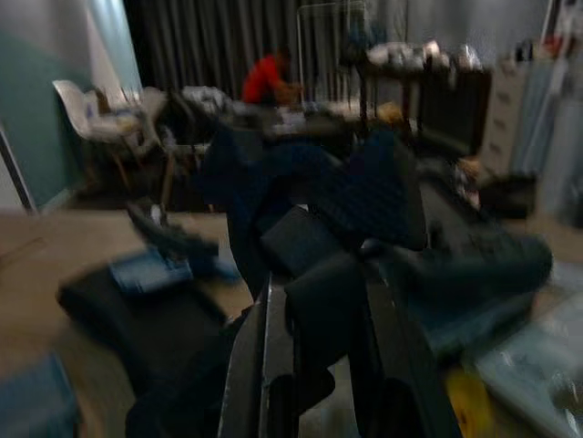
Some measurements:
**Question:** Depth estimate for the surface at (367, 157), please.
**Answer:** 9.2 cm

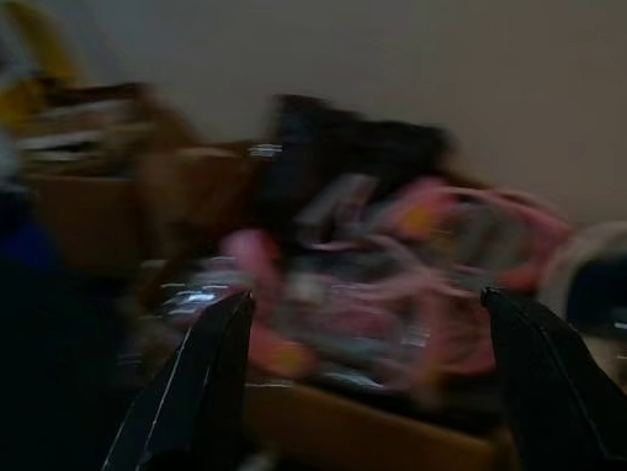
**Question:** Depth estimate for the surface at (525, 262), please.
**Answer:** 56.8 cm

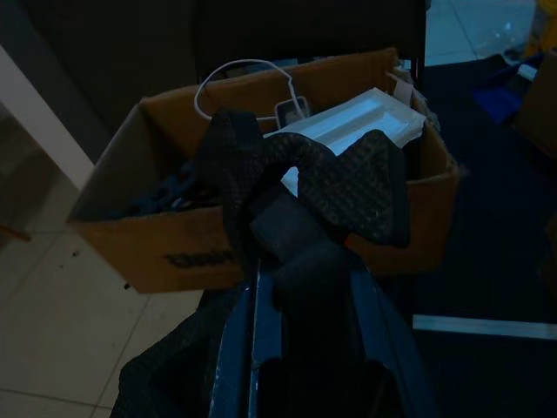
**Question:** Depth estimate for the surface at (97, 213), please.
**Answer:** 46.6 cm

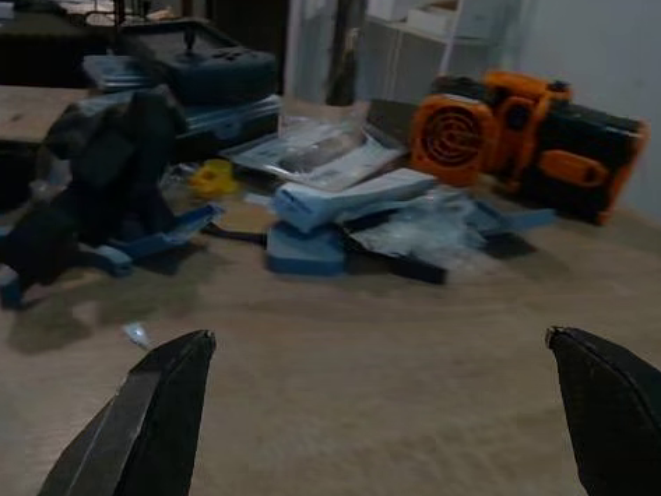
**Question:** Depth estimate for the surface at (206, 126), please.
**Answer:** 42.6 cm

